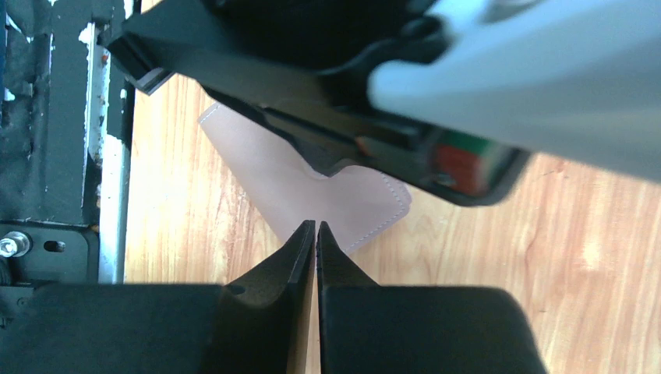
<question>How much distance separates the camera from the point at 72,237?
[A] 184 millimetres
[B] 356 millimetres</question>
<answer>[A]</answer>
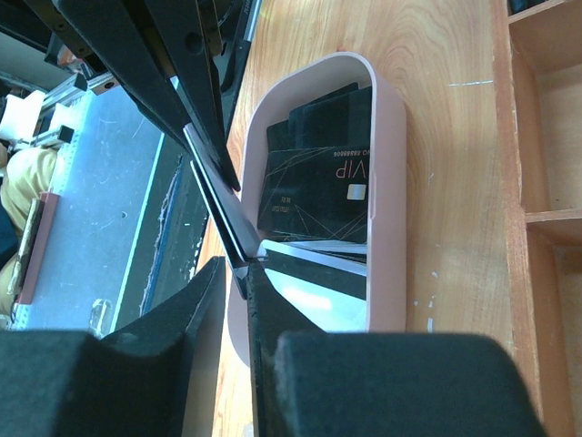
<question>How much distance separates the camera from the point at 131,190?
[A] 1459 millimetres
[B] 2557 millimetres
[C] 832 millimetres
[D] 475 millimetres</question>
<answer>[D]</answer>
